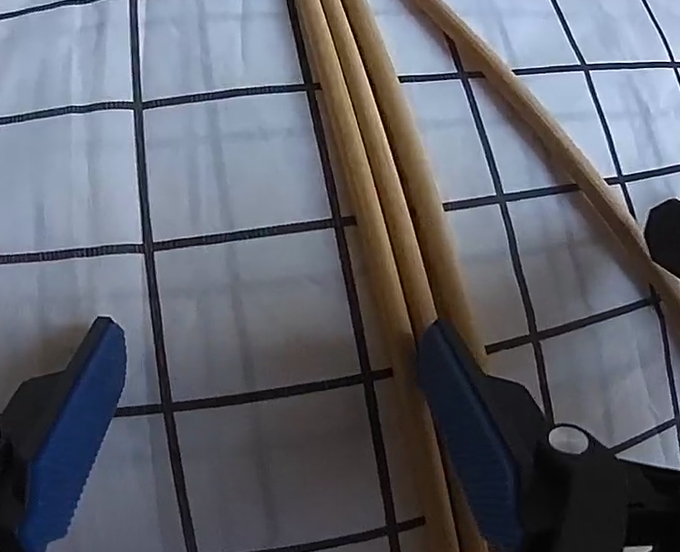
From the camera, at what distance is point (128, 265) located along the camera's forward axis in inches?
5.05

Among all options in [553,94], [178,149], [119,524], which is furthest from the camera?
[553,94]

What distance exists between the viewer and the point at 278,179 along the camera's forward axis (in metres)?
0.14

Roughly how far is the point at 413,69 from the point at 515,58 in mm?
37

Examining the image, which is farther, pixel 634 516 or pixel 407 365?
pixel 407 365

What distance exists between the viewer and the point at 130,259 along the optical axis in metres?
0.13

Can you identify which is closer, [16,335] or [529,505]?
[529,505]

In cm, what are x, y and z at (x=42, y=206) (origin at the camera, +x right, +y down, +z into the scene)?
(-7.5, -1.6, 12.6)

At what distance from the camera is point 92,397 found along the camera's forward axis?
3.87 inches

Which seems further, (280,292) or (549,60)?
(549,60)

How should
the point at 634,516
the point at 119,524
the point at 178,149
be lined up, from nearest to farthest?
the point at 634,516, the point at 119,524, the point at 178,149

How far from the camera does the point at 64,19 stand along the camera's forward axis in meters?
0.14

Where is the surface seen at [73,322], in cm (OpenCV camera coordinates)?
(-6.3, 1.3, 12.3)

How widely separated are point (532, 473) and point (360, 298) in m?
0.07

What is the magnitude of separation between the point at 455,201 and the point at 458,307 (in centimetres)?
3.0

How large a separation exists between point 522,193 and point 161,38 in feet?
0.37

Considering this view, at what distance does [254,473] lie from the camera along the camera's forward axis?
0.12 metres

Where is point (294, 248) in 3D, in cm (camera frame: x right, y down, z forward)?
(-1.1, -0.7, 13.7)

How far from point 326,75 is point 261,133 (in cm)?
2.4

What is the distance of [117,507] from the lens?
11.7 centimetres

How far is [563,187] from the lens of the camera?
0.16m

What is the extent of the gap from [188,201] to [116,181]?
0.065ft

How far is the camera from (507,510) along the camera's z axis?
0.08 m
